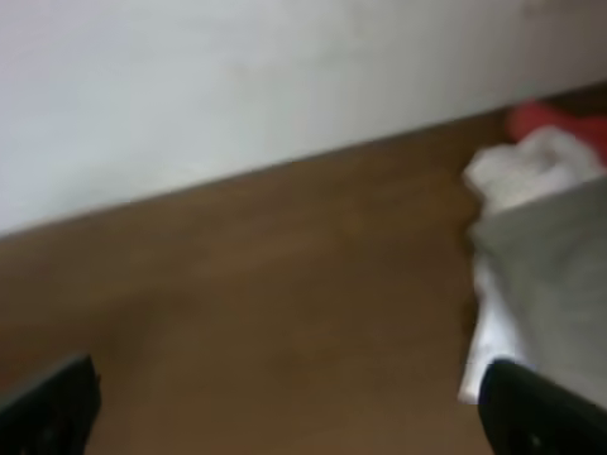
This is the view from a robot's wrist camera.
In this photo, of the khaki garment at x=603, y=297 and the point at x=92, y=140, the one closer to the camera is the khaki garment at x=603, y=297.
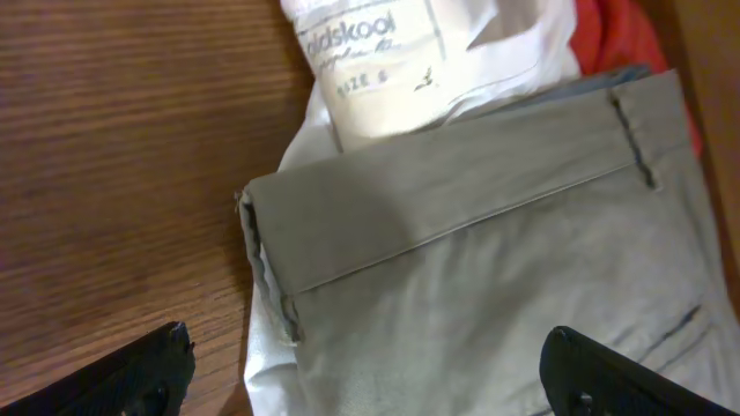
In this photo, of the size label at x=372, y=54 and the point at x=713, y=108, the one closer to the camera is the size label at x=372, y=54.
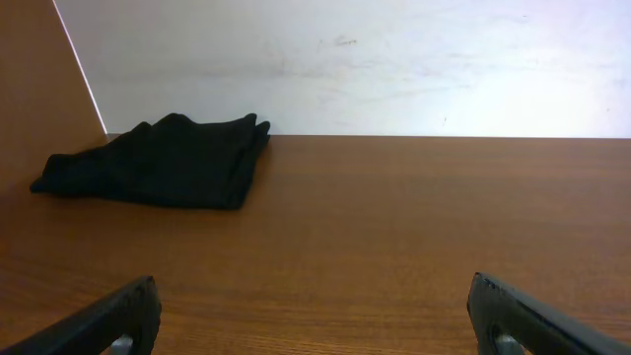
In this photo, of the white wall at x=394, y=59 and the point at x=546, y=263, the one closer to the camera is the point at x=546, y=263.
